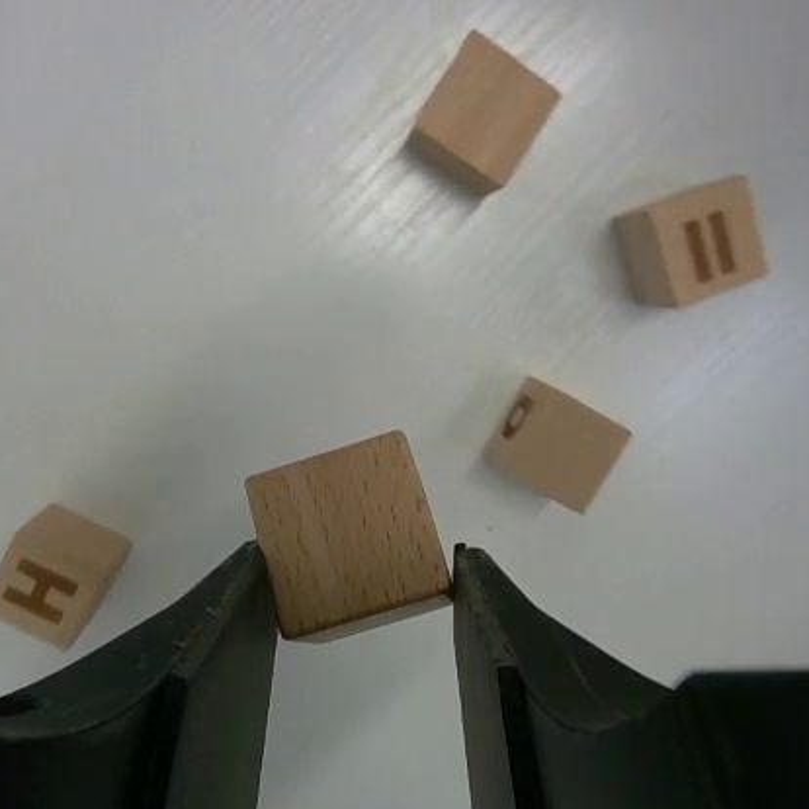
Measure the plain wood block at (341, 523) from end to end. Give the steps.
Physical size ≈ 2.9 cm
Edge pixels: (321, 455), (370, 618)
Apparent size = √((370 - 321)² + (618 - 455)²) = 170 px
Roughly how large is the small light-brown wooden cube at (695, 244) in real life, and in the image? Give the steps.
Physical size ≈ 3.9 cm
Edge pixels: (627, 267), (757, 224)
Apparent size = √((757 - 627)² + (267 - 224)²) = 137 px
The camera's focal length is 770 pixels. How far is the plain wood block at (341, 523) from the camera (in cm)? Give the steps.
Depth = focal length × physical size / apparent size = 770 × 2.9 / 170 = 13.1 cm
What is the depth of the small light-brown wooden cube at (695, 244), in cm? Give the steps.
Depth = focal length × physical size / apparent size = 770 × 3.9 / 137 = 21.9 cm
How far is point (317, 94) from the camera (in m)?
0.228
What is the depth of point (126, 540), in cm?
25.5
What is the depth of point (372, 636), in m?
0.271
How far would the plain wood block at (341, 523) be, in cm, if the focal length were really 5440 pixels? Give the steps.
Depth = focal length × physical size / apparent size = 5440 × 2.9 / 170 = 92.8 cm
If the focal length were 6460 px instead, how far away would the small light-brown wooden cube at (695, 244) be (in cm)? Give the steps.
Depth = focal length × physical size / apparent size = 6460 × 3.9 / 137 = 183.9 cm
